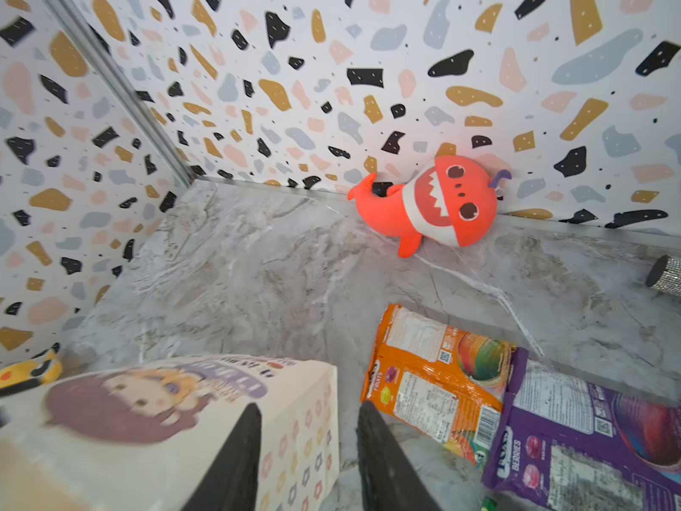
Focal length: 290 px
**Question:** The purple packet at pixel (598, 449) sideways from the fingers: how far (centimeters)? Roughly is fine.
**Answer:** That's 26 cm to the right.

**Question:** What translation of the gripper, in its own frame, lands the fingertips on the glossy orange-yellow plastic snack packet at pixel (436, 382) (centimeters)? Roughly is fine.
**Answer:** The gripper should go 14 cm to the right, 18 cm down and 16 cm forward.

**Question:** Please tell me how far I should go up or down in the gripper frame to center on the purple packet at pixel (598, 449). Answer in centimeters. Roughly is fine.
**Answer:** The gripper's vertical error to the purple packet at pixel (598, 449), expressed in its own frame, is 17 cm down.

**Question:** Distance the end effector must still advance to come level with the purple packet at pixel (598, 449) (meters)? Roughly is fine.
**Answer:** 0.09 m forward.

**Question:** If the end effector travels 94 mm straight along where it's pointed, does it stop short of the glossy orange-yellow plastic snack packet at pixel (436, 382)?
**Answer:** Yes.

